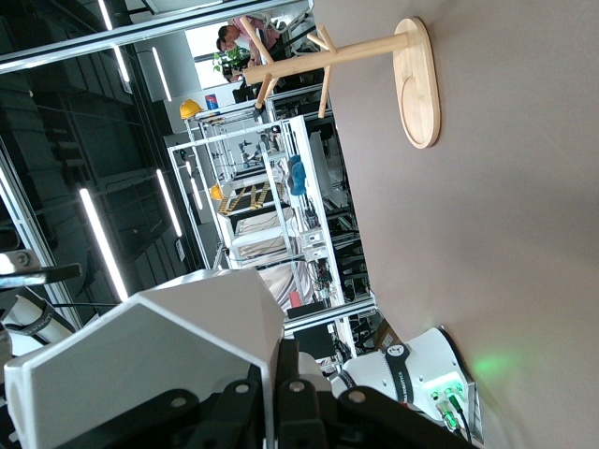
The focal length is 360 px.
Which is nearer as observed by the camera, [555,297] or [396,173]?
[555,297]

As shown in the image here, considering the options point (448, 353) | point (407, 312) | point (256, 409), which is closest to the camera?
point (256, 409)

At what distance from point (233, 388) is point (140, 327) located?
0.07 meters

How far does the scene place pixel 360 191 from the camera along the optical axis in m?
1.27

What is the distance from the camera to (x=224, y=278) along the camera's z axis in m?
0.18

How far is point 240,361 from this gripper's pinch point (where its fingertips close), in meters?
0.05

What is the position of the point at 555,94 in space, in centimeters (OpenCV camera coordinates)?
(25.7, -13.3, 36.3)

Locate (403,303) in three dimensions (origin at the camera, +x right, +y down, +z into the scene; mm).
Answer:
(310, 236, 1100)

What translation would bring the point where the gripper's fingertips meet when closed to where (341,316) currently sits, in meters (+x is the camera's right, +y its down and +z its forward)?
(0.169, 0.305, 1.294)

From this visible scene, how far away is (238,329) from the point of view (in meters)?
0.14

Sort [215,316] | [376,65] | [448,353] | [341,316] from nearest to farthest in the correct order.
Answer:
1. [215,316]
2. [448,353]
3. [376,65]
4. [341,316]

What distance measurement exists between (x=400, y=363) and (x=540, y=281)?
1.328 feet

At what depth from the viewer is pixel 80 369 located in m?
0.14

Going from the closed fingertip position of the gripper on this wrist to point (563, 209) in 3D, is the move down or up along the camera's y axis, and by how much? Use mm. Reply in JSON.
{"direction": "up", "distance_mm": 78}

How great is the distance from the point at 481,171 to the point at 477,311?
0.27 m

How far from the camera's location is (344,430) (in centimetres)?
10.6

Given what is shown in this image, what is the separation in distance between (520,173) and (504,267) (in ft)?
0.50

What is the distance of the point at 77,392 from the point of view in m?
0.14

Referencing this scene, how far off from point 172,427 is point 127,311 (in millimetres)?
60

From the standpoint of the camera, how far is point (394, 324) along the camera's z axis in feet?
4.18

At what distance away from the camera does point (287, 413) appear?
0.10 m

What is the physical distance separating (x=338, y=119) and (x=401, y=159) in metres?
0.58

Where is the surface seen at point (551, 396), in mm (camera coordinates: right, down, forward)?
(342, 233, 491)

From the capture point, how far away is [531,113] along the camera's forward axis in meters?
0.40

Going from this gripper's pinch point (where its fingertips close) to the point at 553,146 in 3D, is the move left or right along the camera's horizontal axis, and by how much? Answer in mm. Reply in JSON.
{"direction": "right", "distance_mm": 279}

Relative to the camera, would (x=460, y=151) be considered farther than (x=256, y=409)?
Yes
